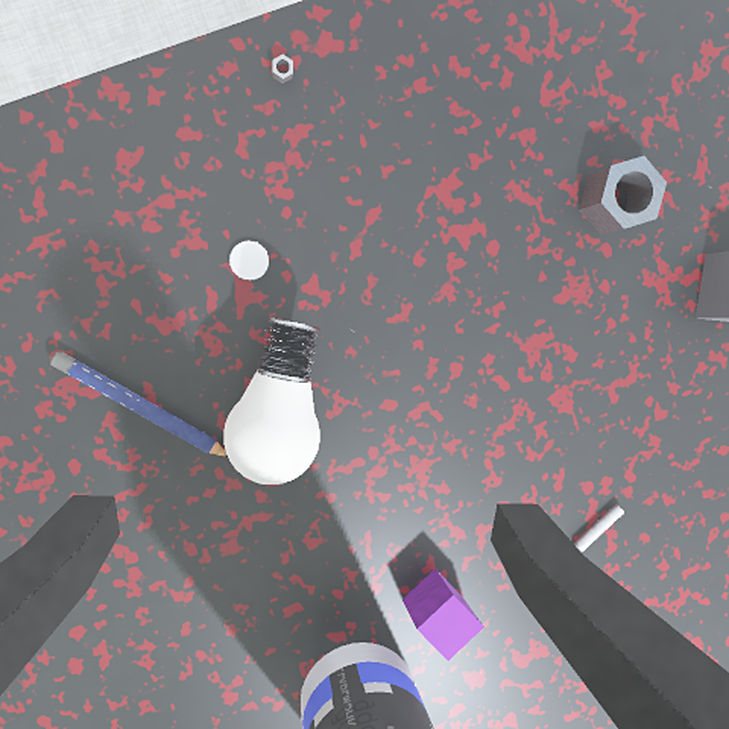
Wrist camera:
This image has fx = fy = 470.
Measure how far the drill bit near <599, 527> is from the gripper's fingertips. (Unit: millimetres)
234

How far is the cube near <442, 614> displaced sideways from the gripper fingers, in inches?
right by 2.6

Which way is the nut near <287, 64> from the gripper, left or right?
left

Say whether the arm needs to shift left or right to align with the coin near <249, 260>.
left

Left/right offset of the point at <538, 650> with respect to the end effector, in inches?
right by 5.3

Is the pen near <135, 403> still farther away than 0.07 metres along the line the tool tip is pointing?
yes

